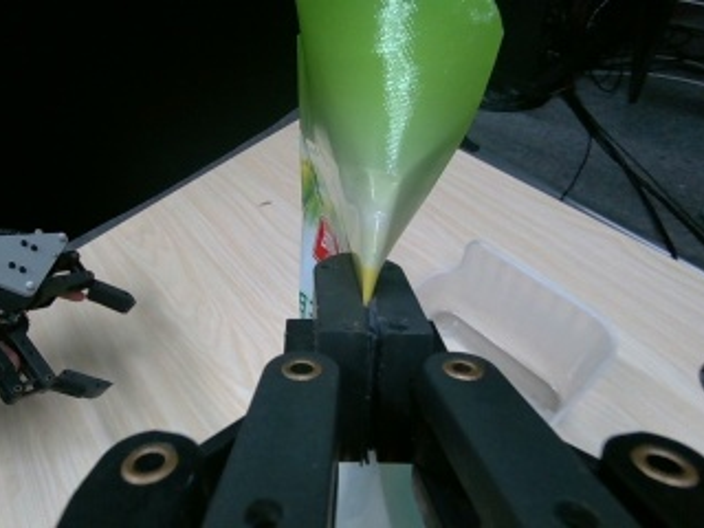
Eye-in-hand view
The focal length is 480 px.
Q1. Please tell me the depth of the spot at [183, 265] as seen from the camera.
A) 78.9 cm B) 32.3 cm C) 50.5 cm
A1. C

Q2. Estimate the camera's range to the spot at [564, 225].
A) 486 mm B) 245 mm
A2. A

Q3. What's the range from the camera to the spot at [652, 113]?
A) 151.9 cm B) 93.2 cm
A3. A

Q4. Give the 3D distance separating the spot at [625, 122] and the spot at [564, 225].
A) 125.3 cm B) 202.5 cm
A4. A

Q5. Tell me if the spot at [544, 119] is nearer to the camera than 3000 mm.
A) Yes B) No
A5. A

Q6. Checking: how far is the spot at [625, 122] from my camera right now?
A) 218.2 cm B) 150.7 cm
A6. B

